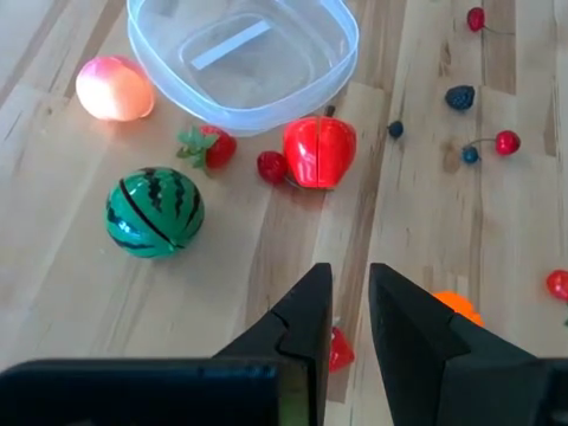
Prompt: Tell me the horizontal and vertical moves to align the end effector with the glowing peach-coloured ball at <113, 84>. (in cm)
Response: 16.5 to the left, 5.1 up

Prompt: For the next grasp on the striped green ball at <155, 205>, shift left or shift right?
Response: left

Prompt: How much lateral travel brings the tool tip in line with the strawberry at <210, 147> (cm)?
Response: 9.6 to the left

Prompt: how much up/down does the arm need to go, in the end effector's frame, to face the strawberry at <210, 147> straight on
(in cm)
Response: 0.6 up

Prompt: How far away from the viewer does the glowing peach-coloured ball at <113, 84> sit (cm)? Digits only.
Response: 28.0

